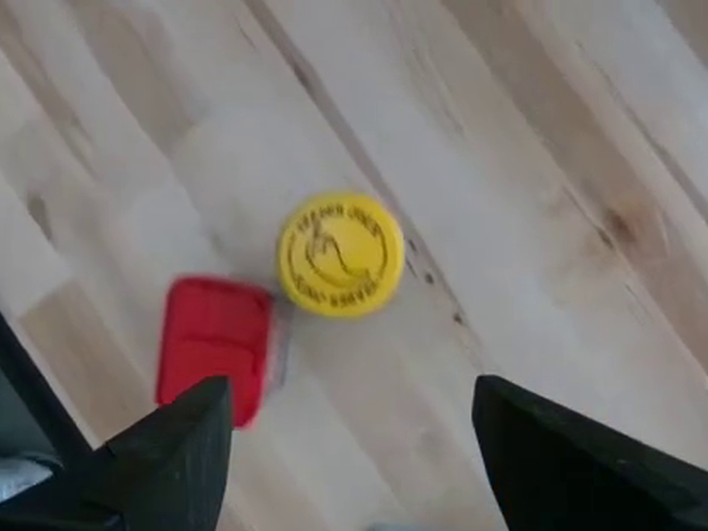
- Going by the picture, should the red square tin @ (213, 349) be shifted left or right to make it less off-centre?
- Right.
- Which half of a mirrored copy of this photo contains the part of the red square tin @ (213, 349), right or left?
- Right.
